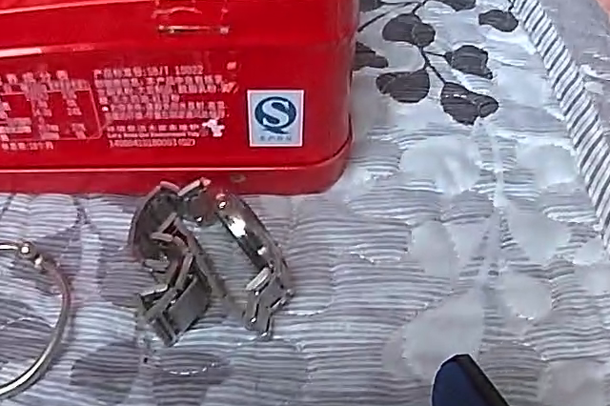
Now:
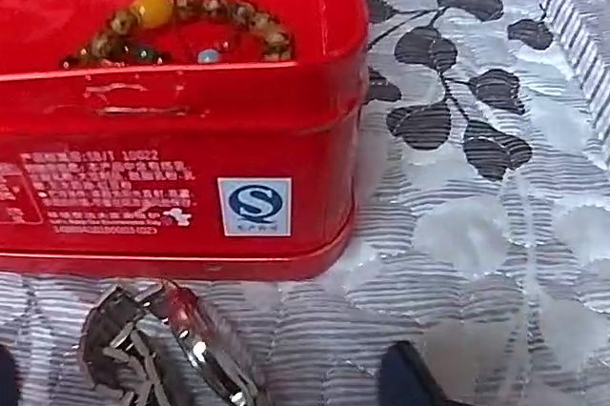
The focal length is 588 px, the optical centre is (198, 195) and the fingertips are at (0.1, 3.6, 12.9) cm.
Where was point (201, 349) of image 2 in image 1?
[239, 223]
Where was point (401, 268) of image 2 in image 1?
[391, 184]
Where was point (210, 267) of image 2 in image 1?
[236, 177]
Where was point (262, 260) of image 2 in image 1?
[279, 170]
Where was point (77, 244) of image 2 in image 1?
[127, 158]
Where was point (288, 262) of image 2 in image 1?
[299, 172]
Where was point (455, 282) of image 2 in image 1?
[436, 195]
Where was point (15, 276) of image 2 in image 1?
[66, 197]
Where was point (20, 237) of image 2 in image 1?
[78, 154]
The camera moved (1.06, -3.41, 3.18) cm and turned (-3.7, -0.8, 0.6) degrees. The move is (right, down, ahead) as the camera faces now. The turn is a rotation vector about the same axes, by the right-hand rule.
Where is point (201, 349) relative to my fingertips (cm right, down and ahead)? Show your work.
Match in image 1: (239, 223)
Lens distortion: small
Corrected for the turn = (239, 223) rotated by (3.7, 0.8, -0.6) degrees = (247, 185)
Disparity in y = 185 - 349 = -164 px
Pixels from centre = 185 - 195 = -10 px
Depth = (focal length * move down - pixels from centre * move ahead) / disparity = (588 * (-3.41) - (-10) * 3.18) / (-164) = (-2005.08 - (-31.8)) / (-164) = -1973.28 / (-164) = 12.0 cm
Right of the camera = (x - centre x) * depth / focal length = (201 - 198) * 12.0 / 588 = 0.1 cm
Down from the camera = (y - centre y) * depth / focal length = (349 - 195) * 12.0 / 588 = 3.1 cm
Offset = (right, down, depth) - fingertips = (0.1, 3.1, 12.0) - (0.1, 3.6, 12.9) = (0.0, -0.5, -0.9) cm
Between the fingers? yes
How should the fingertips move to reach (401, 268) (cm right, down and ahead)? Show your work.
Match in image 1: (391, 184)
Lens distortion: small
Corrected for the turn = (391, 184) rotated by (3.7, 0.8, -0.6) degrees = (400, 144)
Disparity in y = 144 - 268 = -124 px
Pixels from centre = 144 - 195 = -51 px
Depth = (focal length * move down - pixels from centre * move ahead) / disparity = (588 * (-3.41) - (-51) * 3.18) / (-124) = (-2005.08 - (-162.18)) / (-124) = -1842.9 / (-124) = 14.9 cm
Right of the camera: about 5.4 cm
Down from the camera: about 1.9 cm
Offset = (right, down, depth) - fingertips = (5.4, 1.9, 14.9) - (0.1, 3.6, 12.9) = (5.3, -1.7, 2.0) cm
Between the fingers? no
